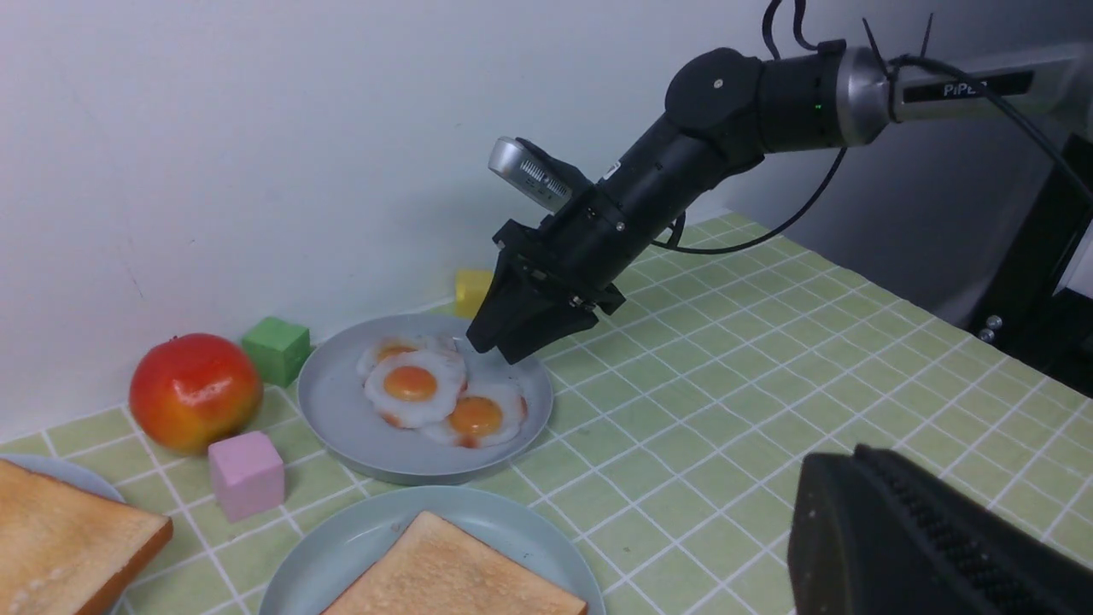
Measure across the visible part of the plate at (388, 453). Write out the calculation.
Real size ≈ 18.9 cm
Edges: (299, 399), (552, 399)
Size in pixels = 552 - 299 = 253 px
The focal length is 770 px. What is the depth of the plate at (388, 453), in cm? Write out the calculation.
Distance = focal length × real size / size in pixels = 770 × 18.9 / 253 = 57.5 cm
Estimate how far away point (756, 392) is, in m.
0.672
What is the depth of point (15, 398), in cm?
49.8
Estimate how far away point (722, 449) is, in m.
0.601
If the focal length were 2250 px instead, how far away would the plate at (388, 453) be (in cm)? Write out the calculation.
Distance = focal length × real size / size in pixels = 2250 × 18.9 / 253 = 168.1 cm
